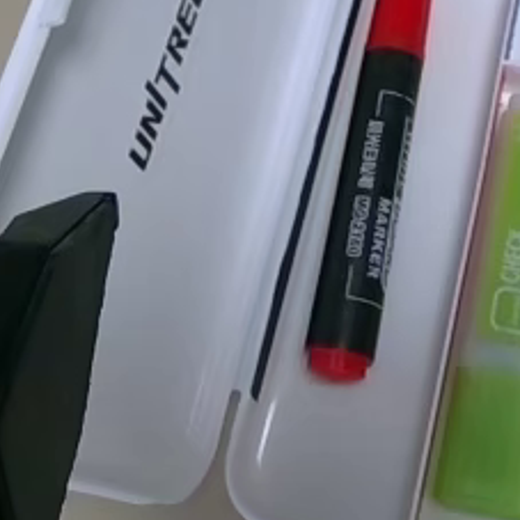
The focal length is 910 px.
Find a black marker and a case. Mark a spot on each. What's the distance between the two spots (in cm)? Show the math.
Black marker: at (374, 161), depth ≈ 24.8 cm
Case: at (182, 69), depth ≈ 22.9 cm
Gap in the image plane ≈ 5.5 cm
Depth gap = 24.8 - 22.9 = 1.9 cm
Straight-line distance = √(gap in the image plane² + depth gap²) = √(5.5² + 1.9²) = 5.8 cm
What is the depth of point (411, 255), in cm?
24.8
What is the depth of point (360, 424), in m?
0.231
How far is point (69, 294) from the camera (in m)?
0.101
